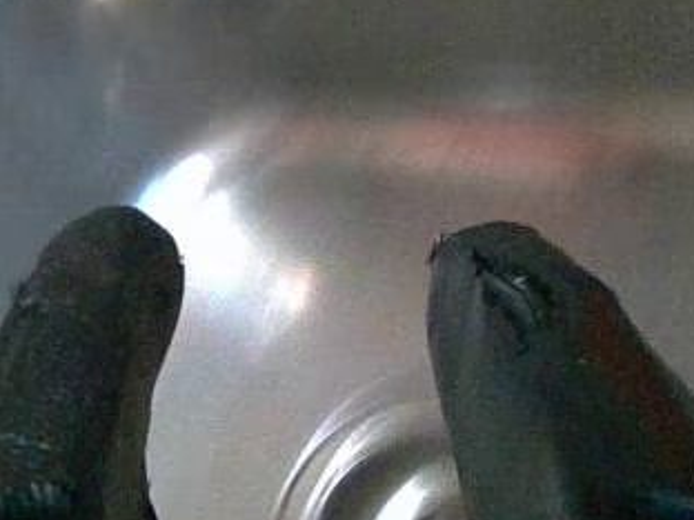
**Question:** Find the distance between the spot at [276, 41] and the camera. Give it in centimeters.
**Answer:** 35.8 cm

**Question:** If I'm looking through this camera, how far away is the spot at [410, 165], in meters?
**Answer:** 0.365 m

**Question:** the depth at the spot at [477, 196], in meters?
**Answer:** 0.348 m

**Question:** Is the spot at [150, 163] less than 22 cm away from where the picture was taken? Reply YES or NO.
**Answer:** NO

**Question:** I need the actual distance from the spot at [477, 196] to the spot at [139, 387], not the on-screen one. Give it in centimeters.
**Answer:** 28.3 cm

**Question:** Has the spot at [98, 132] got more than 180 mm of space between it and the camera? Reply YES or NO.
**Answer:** YES

